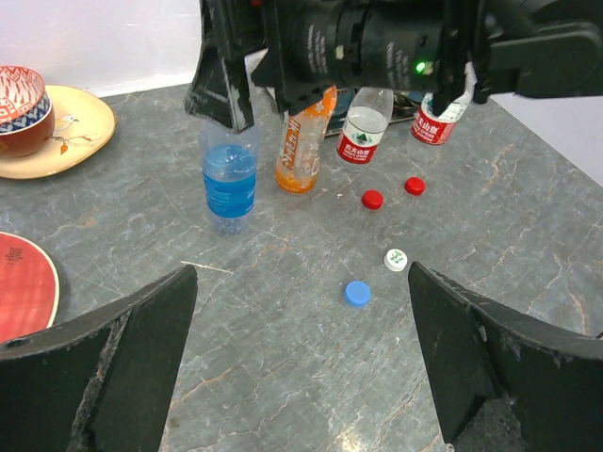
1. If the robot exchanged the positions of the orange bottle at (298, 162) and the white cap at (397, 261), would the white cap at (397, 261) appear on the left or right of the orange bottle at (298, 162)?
left
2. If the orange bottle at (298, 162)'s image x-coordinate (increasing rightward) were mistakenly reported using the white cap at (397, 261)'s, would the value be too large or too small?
too large
